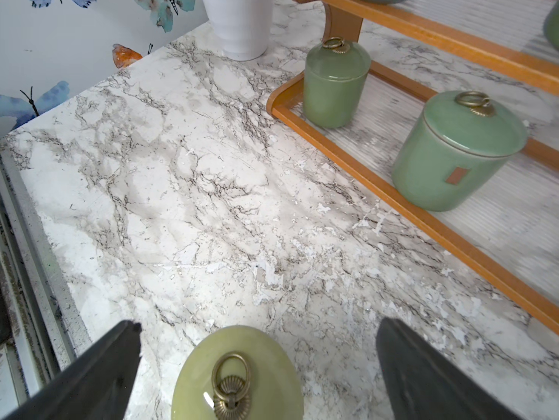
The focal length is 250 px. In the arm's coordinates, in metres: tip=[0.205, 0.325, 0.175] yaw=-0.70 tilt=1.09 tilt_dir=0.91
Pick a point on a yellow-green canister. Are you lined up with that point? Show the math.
Yellow-green canister: at (238, 375)
Going straight down, the gripper lands at: (263, 355)
Offset right in the image ~ -0.016 m
Offset up in the image ~ -0.009 m
Image right, in the arm's axes = (cos(yaw), sin(yaw)) = (cos(-0.70), sin(-0.70)) = (0.765, -0.644)
Image up, in the arm's axes = (-sin(yaw), cos(yaw)) = (0.644, 0.765)
Move = offset right * image right + offset up * image up = -0.016 * (0.765, -0.644) + (-0.009) * (0.644, 0.765) = (-0.018, 0.003) m
Goal = tip + move = (0.205, 0.325) + (-0.018, 0.003) = (0.187, 0.328) m
Length of the move = sqrt((-0.018)**2 + 0.003**2) = 0.018 m
Lined up (within 0.02 m)? 0.018 < 0.02, so yes
